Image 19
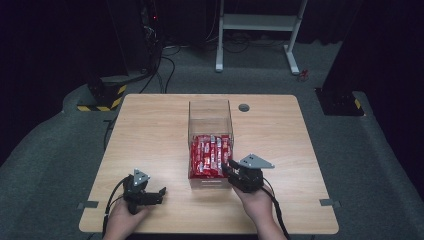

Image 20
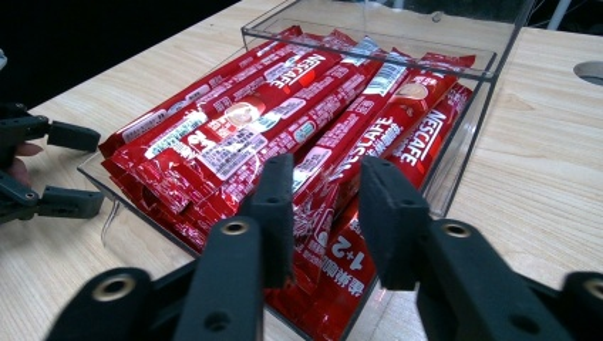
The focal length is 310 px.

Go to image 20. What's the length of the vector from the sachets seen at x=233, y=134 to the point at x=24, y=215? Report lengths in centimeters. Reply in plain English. Approximately 20.4 cm.
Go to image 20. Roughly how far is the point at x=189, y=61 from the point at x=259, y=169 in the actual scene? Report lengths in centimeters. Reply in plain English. About 38.0 cm, straight-line.
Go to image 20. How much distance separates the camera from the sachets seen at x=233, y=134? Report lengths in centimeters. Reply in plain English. Approximately 12.6 cm.
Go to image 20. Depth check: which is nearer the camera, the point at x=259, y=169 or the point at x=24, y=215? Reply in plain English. Going with the point at x=259, y=169.
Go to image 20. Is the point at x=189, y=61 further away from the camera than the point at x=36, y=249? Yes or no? Yes.
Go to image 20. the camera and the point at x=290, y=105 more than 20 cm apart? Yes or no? No.
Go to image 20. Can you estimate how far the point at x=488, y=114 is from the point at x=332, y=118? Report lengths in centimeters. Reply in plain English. The distance is about 21.2 cm.
